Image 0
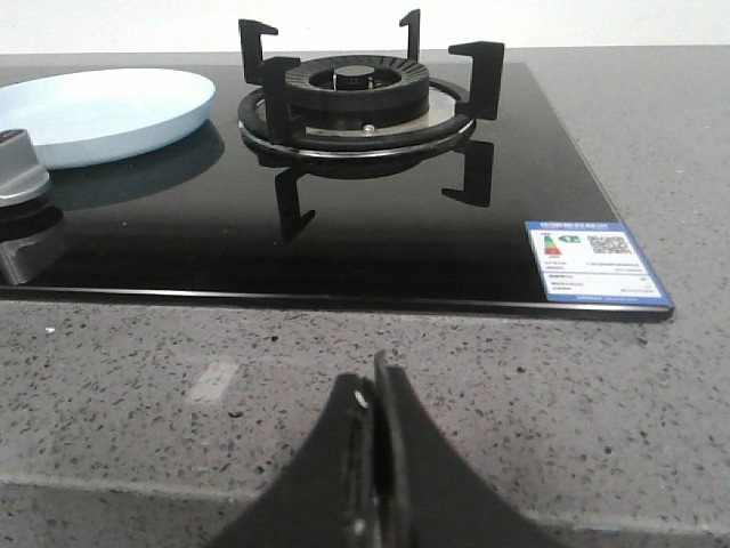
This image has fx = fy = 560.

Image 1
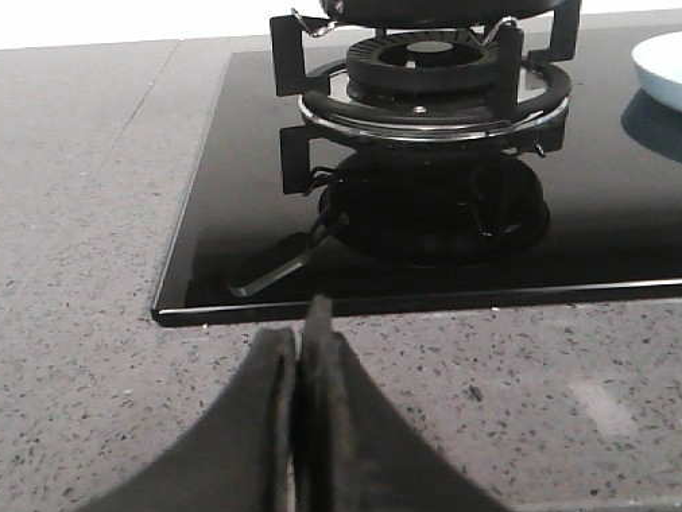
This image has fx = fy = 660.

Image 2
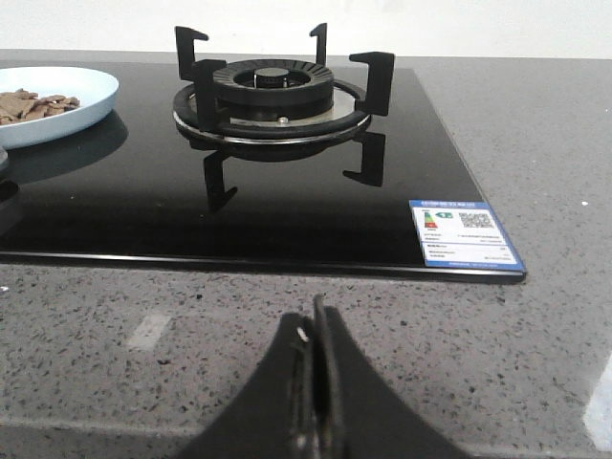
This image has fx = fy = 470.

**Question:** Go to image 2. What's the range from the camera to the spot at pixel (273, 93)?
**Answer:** 371 millimeters

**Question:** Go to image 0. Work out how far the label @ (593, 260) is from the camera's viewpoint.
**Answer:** 243 millimeters

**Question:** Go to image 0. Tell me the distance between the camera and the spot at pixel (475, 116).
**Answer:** 385 millimeters

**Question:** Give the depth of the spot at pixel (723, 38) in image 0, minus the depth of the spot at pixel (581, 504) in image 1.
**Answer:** 464 millimeters

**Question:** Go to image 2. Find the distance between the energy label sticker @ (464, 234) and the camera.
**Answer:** 250 millimeters

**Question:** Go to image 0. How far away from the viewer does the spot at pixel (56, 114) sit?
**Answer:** 442 millimeters

